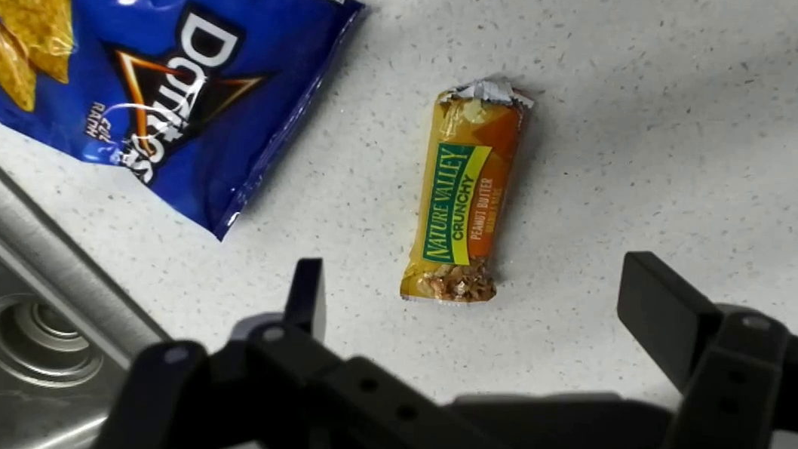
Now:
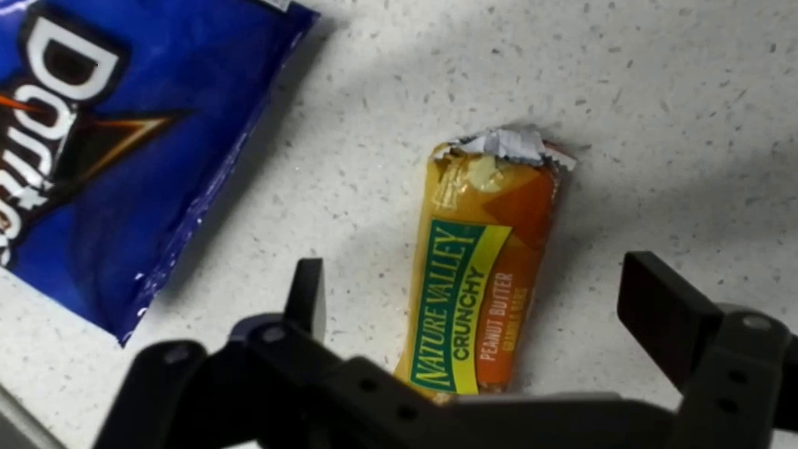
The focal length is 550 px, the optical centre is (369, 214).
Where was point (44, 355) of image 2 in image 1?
[148, 255]
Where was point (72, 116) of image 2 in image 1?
[205, 77]
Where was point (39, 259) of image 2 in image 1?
[173, 176]
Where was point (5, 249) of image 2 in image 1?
[148, 170]
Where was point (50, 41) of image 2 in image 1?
[196, 28]
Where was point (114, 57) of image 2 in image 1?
[235, 38]
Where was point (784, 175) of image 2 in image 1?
[671, 109]
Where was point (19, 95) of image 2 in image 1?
[170, 64]
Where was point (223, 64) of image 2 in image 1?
[301, 40]
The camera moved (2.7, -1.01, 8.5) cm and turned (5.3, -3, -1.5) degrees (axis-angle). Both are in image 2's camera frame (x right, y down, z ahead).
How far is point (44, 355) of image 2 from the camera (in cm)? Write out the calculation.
In image 1: (148, 255)
Lens distortion: small
With the camera's turn undone = (148, 255) rotated by (-5.3, 3, 1.5) degrees = (177, 300)
Shift in x = 177 - 44 = 133 px
Pixels from centre = 177 - 369 = -192 px
Depth = (focal length * move right - pixels from centre * move ahead) / shift = (550 * 2.7 - (-192) * 8.5) / 133 = (1485 - (-1632)) / 133 = 3117 / 133 = 23.4 cm
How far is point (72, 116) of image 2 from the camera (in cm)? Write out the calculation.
In image 1: (205, 77)
Lens distortion: small
With the camera's turn undone = (205, 77) rotated by (-5.3, 3, 1.5) degrees = (241, 128)
Shift in x = 241 - 72 = 169 px
Pixels from centre = 241 - 369 = -128 px
Depth = (focal length * move right - pixels from centre * move ahead) / shift = (550 * 2.7 - (-128) * 8.5) / 169 = (1485 - (-1088)) / 169 = 2573 / 169 = 15.2 cm
